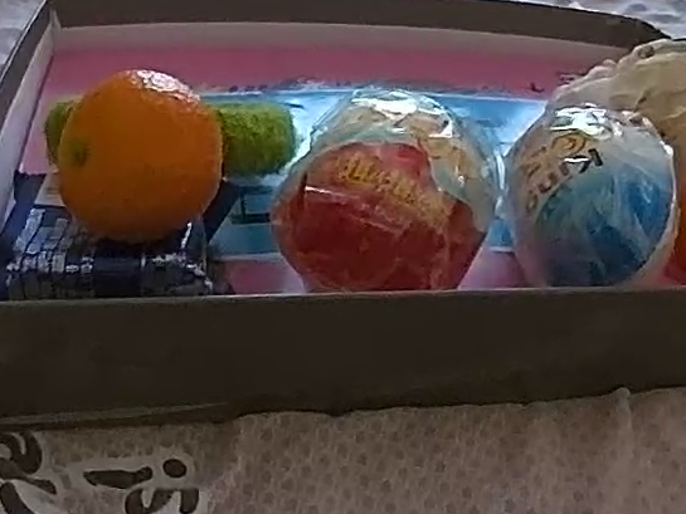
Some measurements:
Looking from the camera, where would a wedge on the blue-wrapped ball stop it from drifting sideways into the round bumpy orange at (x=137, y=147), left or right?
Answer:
left
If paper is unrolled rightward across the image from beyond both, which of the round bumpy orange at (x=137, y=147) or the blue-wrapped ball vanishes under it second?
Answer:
the blue-wrapped ball
